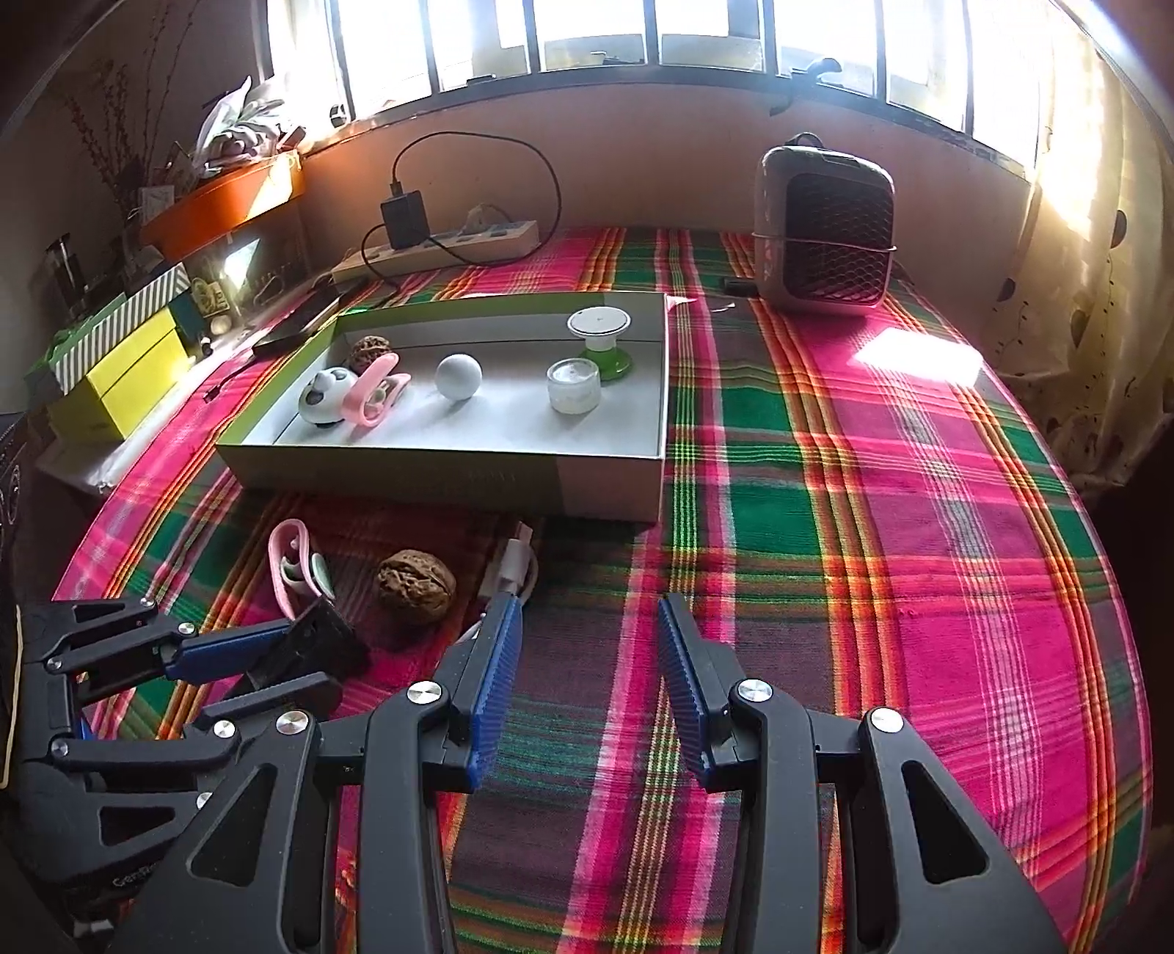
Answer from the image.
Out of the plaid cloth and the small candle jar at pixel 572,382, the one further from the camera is the small candle jar.
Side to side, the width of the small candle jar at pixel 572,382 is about 2.7 centimetres.
